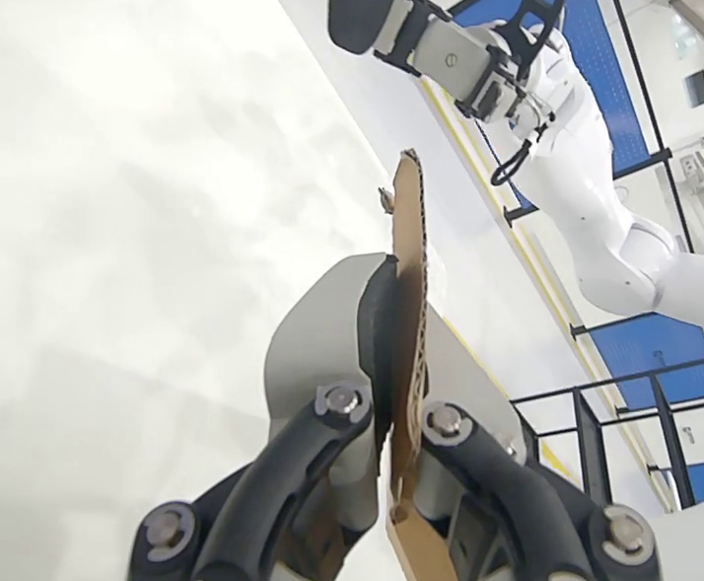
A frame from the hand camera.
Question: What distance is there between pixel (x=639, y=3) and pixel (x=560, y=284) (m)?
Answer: Straight line: 3.995 m.

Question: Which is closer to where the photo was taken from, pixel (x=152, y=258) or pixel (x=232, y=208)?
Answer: Pixel (x=152, y=258), I think.

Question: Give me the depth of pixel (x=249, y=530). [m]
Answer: Roughly 0.069 m from the viewpoint.

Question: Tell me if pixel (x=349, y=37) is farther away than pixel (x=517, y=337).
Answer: No

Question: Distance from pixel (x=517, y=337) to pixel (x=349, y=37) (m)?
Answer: It comes to 2.785 m.

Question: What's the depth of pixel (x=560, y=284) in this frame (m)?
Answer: It's about 3.666 m away.

